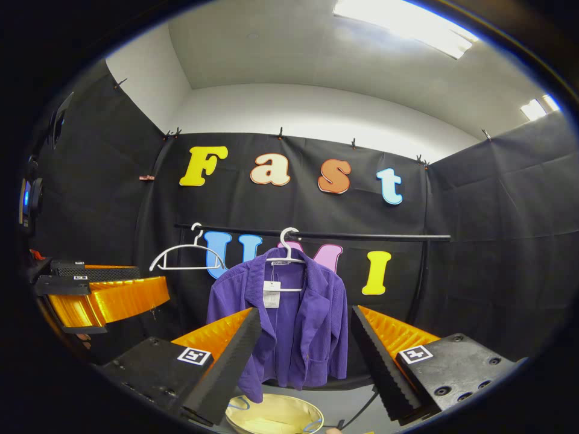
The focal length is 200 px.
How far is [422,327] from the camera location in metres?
0.822

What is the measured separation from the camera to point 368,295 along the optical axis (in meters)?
0.937

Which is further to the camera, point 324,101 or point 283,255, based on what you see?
point 324,101

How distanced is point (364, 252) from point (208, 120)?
1.773m

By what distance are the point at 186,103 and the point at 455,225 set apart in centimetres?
271.7

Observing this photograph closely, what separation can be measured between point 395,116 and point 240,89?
66.74 inches

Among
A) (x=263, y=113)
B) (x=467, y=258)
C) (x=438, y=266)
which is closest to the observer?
(x=467, y=258)

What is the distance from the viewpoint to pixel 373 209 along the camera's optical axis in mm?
1076

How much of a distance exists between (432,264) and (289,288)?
1.013 meters

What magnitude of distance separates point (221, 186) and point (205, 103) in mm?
1343

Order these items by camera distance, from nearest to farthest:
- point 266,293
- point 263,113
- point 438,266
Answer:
point 266,293 → point 438,266 → point 263,113

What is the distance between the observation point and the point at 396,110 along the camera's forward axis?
5.287 ft

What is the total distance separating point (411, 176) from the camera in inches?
45.79

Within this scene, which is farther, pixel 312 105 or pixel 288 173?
pixel 312 105

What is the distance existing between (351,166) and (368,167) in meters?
0.119

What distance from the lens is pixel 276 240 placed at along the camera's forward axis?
989mm

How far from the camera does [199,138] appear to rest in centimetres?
111.8

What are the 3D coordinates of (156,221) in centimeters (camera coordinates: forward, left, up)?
(96.9, 81.0, -2.4)

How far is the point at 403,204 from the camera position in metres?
1.100

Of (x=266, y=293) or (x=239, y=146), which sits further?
(x=239, y=146)

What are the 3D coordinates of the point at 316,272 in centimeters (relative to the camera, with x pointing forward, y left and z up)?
(50.1, -7.3, -17.2)

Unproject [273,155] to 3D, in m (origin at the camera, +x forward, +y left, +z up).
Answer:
(1.122, 0.102, 0.423)

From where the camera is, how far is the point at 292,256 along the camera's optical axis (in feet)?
1.713
